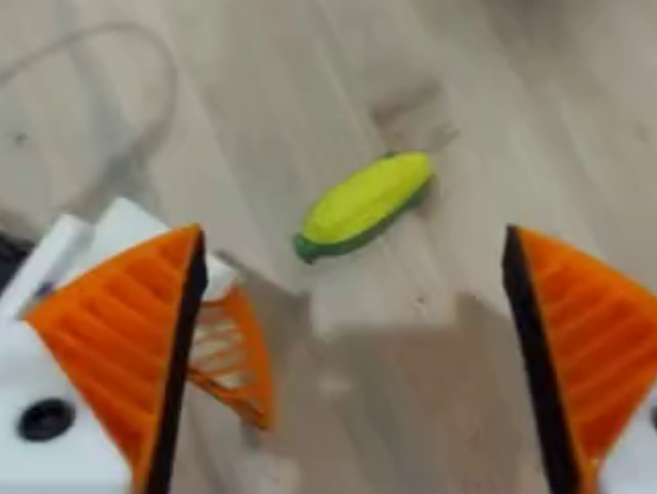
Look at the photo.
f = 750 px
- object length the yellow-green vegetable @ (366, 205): 10 centimetres.
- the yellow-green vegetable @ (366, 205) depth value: 42 centimetres.
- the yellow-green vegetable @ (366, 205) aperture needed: 4 centimetres.
